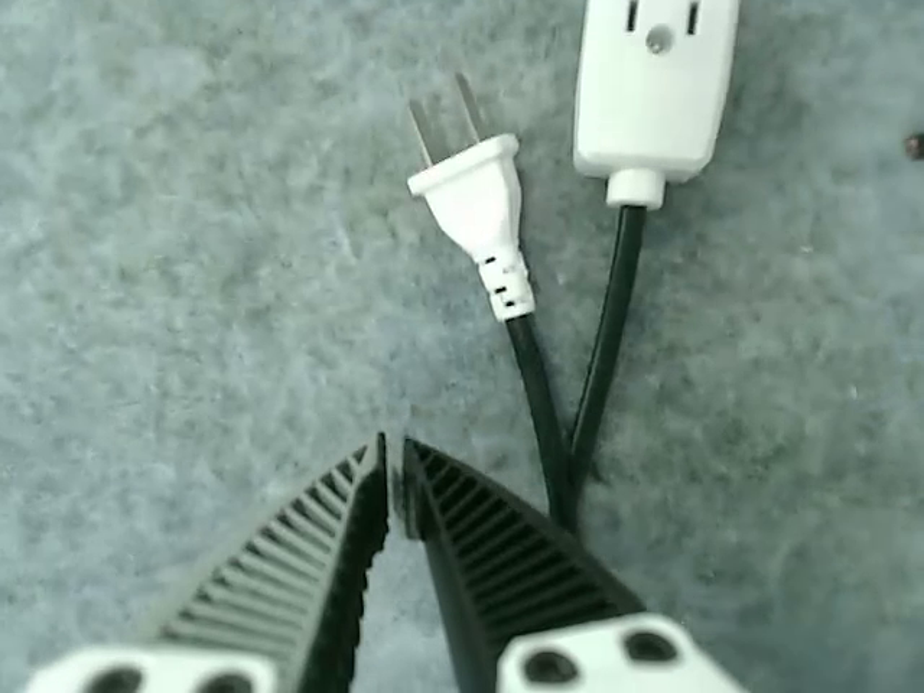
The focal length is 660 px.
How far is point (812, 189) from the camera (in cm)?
13.8
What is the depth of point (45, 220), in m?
0.150
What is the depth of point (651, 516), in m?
0.137
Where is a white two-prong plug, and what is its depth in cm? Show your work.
Location: (469, 188)
Edge pixels: (428, 204), (520, 194)
Size in the image = sqrt((520 - 428)**2 + (204 - 194)**2) = 93 px
Physical size ~ 1.9 cm
Depth = focal length * physical size / size in the image = 660 * 1.9 / 93 = 13.5 cm
